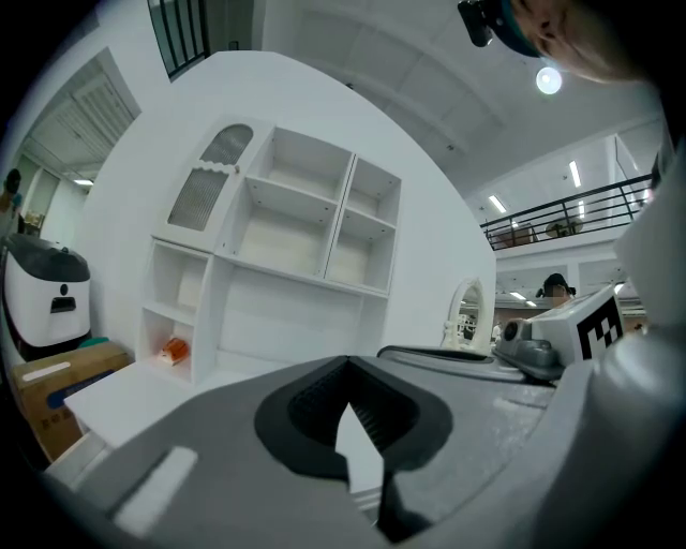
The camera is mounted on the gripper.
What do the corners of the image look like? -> The corners are dark, as the wide-angle lens gives a rounded view.
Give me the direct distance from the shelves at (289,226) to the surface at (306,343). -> It comes to 57.7 cm.
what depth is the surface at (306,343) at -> Maybe 74.5 cm.
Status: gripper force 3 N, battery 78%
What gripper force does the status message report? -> 3 N
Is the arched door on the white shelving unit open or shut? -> The arched door is shut.
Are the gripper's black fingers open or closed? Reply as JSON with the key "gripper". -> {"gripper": "closed"}
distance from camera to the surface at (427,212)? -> The surface at (427,212) sits about 106.0 cm away.
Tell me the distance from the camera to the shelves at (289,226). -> That's 74.9 cm.
